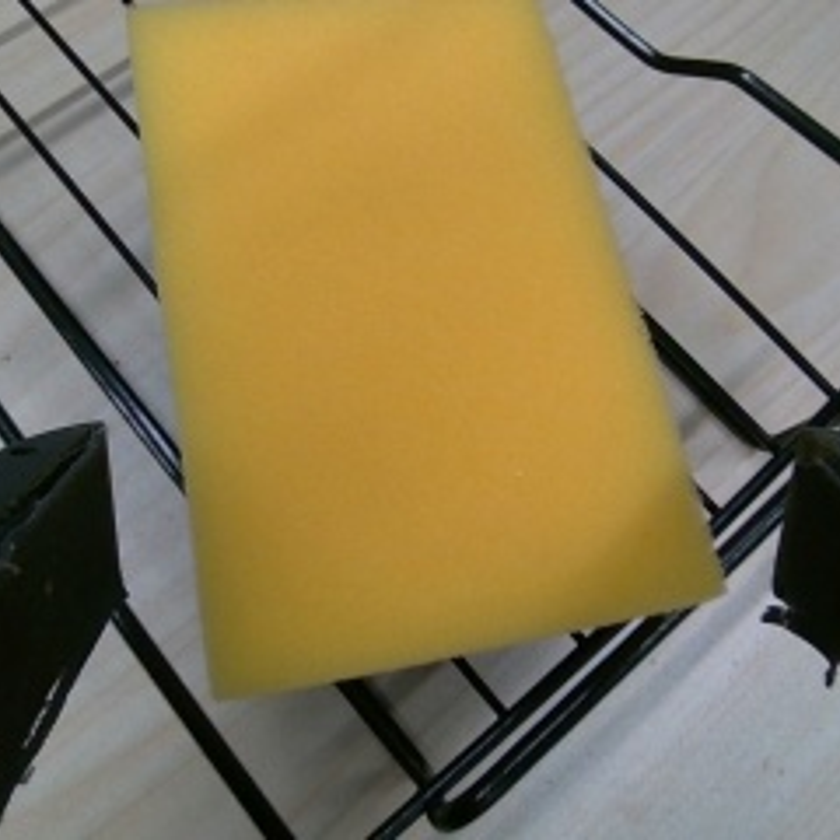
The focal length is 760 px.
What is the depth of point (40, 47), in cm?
20.2
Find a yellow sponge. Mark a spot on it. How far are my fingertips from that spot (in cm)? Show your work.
Where the fingertips would meet: at (447, 463), depth ≈ 11.2 cm
Yellow sponge: at (442, 498), depth ≈ 10.1 cm
Forward = object depth - fingertip depth = 10.1 - 11.2 = -1.1 cm
Right of the fingertips ≈ -0.2 cm
Down from the fingertips ≈ 0.4 cm
Straight-line distance = √(forward² + right² + down²) = √((-1.1)² + (-0.2)² + 0.4²) = 1.2 cm
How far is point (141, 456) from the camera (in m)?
0.170
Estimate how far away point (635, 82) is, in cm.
20.5
